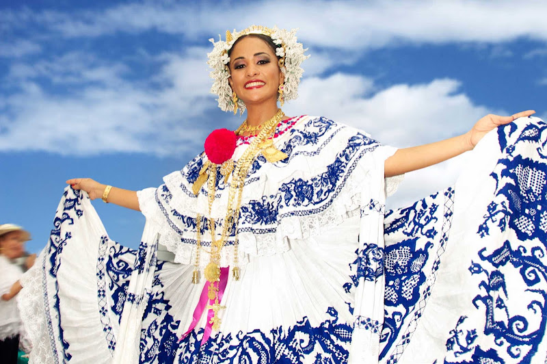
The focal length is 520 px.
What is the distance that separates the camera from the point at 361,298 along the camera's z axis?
2.45 m

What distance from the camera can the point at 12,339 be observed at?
12.7 feet

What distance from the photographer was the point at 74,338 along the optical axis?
3.32 meters

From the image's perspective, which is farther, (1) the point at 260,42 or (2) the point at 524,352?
(1) the point at 260,42

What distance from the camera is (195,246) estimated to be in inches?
123

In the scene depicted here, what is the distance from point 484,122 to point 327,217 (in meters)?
0.91

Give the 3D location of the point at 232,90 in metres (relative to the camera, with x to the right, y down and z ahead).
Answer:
(-0.28, -0.63, 3.61)

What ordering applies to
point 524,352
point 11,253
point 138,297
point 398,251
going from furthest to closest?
point 11,253
point 138,297
point 398,251
point 524,352

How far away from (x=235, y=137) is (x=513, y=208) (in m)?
1.61

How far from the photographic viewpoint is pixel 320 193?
280 cm

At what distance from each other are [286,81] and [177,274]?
144 cm

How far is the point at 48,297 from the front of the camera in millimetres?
3346

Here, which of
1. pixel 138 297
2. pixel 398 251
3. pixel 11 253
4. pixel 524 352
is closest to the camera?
pixel 524 352

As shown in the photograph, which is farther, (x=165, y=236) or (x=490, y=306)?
(x=165, y=236)

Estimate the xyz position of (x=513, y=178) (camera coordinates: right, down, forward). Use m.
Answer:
(1.07, -0.02, 2.32)

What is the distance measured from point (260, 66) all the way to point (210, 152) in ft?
2.23

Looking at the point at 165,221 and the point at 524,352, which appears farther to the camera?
the point at 165,221

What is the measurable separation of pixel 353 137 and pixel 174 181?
1.19 metres

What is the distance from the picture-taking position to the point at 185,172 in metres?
3.34

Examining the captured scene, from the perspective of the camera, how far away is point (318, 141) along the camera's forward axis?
9.67 ft

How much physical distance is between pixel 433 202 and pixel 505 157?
40cm

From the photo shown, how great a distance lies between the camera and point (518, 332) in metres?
2.16

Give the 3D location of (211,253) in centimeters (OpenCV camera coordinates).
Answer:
(-36, 41, 302)
